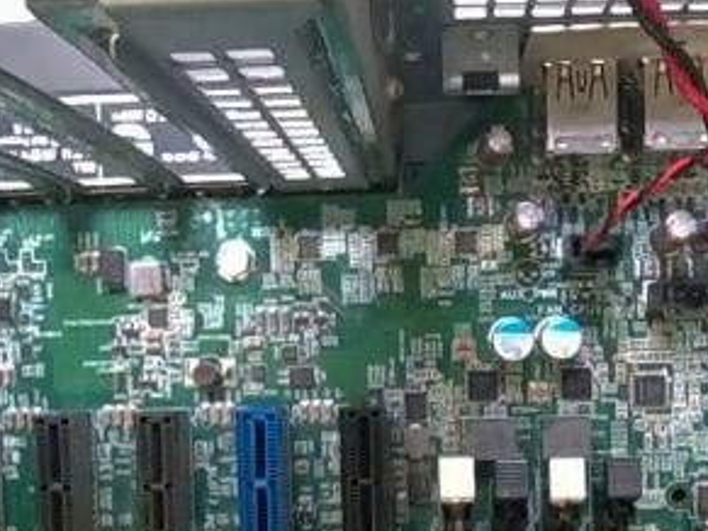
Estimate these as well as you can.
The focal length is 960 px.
Does the spot at <317, 171> appear deeper in the image than the spot at <3, 1>?
1. No
2. Yes
2.
Measured from the camera, is the spot at <91, 208> farther than the spot at <195, 152>?
1. Yes
2. No
1.
How much distance separates the camera from the spot at <3, 239>?
1. 37.2 cm
2. 20.4 cm
2.
is the spot at <322, 339> further away than 10 cm from cam
1. No
2. Yes
2.
